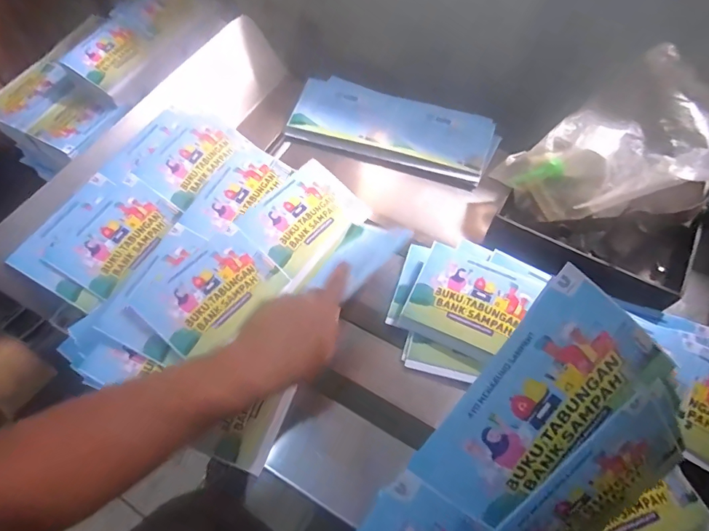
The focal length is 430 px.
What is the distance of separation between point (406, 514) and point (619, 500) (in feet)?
0.490

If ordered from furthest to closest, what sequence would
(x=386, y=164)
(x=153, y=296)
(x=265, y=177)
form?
1. (x=386, y=164)
2. (x=265, y=177)
3. (x=153, y=296)

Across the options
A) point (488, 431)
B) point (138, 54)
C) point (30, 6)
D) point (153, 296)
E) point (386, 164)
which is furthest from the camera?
point (30, 6)

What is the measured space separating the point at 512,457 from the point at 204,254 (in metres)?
0.413

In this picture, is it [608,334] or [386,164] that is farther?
[386,164]

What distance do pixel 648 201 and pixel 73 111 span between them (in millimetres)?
952

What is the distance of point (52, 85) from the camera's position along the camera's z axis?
84.9 cm

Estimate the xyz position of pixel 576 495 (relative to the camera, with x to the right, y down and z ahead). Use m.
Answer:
(0.134, 0.139, 0.262)

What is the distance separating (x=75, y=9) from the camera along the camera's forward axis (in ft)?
3.746

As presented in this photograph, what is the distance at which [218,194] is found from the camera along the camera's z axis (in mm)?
579

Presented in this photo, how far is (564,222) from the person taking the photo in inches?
21.45

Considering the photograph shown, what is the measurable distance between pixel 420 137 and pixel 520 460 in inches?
20.14

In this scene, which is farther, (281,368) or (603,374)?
(281,368)

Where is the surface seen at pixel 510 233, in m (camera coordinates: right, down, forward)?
(0.204, -0.041, 0.569)

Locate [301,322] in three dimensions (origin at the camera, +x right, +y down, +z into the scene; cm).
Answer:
(-4.8, 5.2, 39.5)

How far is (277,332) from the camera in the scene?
38.3 cm

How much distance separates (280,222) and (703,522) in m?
0.552

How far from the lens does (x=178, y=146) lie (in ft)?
2.075

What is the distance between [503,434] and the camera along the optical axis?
257 mm

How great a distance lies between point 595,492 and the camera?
0.888 ft

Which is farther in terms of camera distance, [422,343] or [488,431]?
[422,343]

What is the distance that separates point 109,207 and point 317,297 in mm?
354

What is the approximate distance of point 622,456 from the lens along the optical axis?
26.5cm
